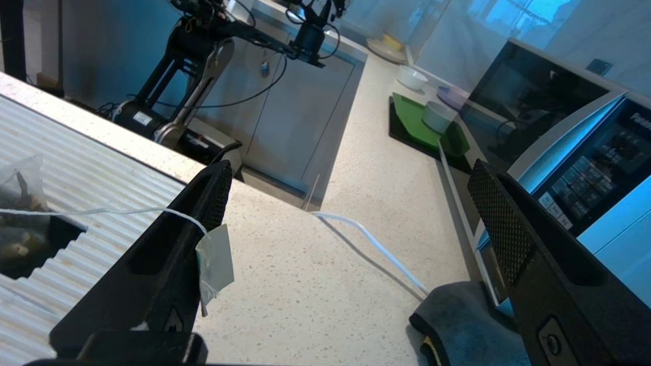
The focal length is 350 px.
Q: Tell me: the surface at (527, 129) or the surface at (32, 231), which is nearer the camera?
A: the surface at (32, 231)
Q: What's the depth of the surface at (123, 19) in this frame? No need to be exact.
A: about 137 centimeters
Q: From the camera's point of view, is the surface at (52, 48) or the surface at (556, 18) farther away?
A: the surface at (52, 48)
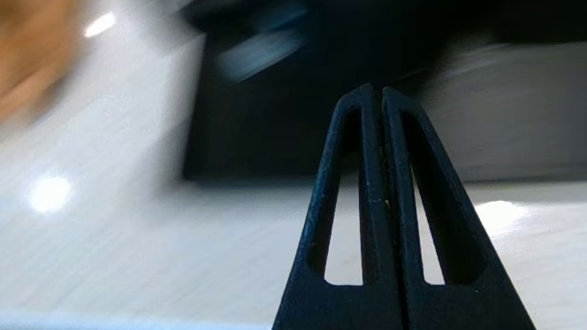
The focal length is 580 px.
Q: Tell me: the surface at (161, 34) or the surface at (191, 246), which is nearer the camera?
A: the surface at (191, 246)
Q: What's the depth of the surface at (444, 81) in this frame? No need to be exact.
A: about 34 centimeters
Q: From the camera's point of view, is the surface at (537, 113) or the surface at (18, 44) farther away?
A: the surface at (18, 44)
